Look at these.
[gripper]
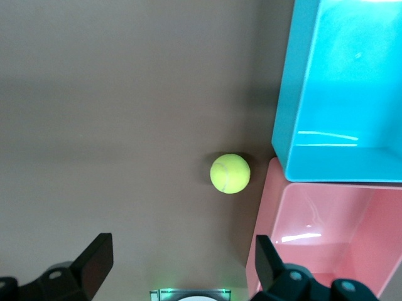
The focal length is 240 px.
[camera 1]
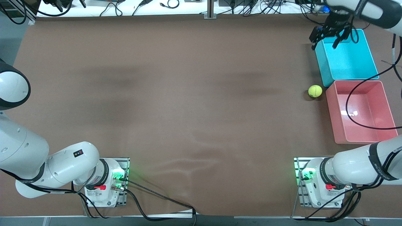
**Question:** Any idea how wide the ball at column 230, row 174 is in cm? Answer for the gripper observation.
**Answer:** Looks like 6.6 cm.

